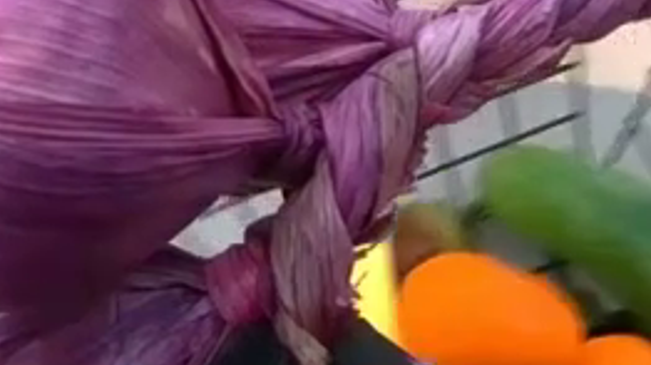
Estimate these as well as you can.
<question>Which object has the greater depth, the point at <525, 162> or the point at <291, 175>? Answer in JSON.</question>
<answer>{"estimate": "point at <525, 162>"}</answer>
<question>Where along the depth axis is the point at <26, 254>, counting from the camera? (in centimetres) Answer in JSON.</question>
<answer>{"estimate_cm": 8.9}</answer>
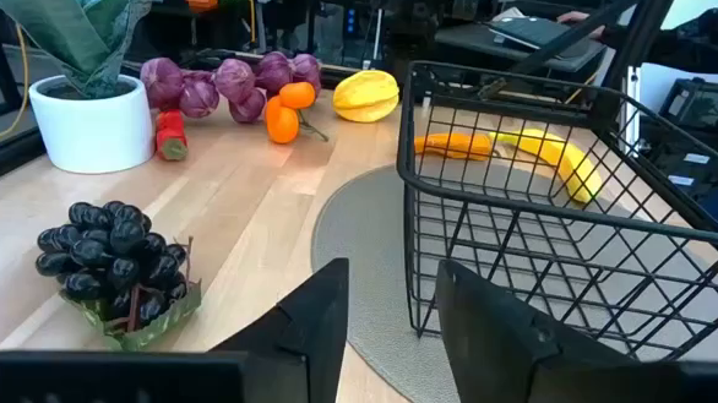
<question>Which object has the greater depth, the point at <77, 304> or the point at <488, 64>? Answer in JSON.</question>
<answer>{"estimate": "point at <488, 64>"}</answer>
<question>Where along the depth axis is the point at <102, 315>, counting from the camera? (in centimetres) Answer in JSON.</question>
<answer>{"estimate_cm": 22.2}</answer>
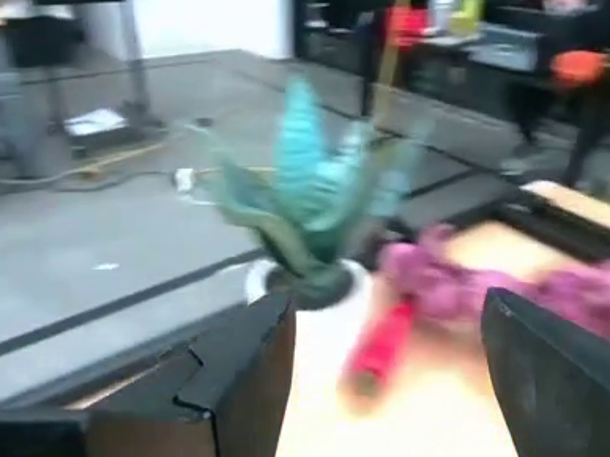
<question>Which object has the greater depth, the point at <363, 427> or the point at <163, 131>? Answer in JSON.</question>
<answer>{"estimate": "point at <163, 131>"}</answer>
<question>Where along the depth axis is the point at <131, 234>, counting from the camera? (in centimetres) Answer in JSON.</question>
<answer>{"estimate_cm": 212.8}</answer>
